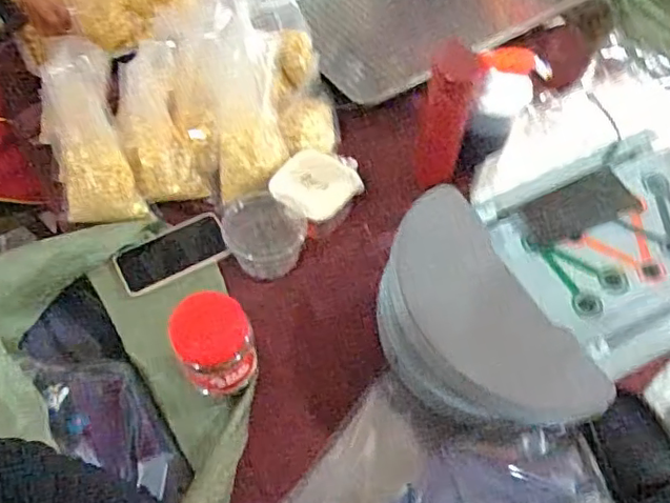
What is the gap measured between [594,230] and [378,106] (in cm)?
38.0

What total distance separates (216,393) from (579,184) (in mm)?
569

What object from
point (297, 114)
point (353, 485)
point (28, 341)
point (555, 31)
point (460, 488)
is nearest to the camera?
point (460, 488)

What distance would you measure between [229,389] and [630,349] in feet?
1.593

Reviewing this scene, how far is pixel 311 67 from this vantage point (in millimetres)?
1024

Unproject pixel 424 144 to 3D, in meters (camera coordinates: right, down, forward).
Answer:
(0.136, -0.162, 0.952)

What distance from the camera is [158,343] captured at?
78.5 centimetres

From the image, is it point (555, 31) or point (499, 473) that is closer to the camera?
point (499, 473)

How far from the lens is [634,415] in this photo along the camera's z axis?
699mm

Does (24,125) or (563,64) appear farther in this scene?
(563,64)

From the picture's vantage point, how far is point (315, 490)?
73.1 centimetres

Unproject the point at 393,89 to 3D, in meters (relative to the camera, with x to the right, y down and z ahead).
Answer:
(0.095, -0.262, 1.021)

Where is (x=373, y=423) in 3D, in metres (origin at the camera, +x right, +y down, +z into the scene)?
(0.047, 0.210, 0.750)

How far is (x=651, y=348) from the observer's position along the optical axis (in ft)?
2.507

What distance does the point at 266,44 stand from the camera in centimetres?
89.9

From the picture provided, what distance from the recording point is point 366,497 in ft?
2.349

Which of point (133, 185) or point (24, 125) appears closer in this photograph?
point (133, 185)

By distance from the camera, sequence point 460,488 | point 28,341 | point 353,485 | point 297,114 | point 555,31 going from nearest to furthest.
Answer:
point 460,488 → point 353,485 → point 28,341 → point 297,114 → point 555,31

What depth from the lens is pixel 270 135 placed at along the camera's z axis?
894mm

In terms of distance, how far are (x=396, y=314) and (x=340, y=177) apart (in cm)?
23.6

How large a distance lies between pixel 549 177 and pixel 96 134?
64.5 centimetres

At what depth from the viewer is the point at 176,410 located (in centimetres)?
75.9

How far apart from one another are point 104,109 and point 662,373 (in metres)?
0.812
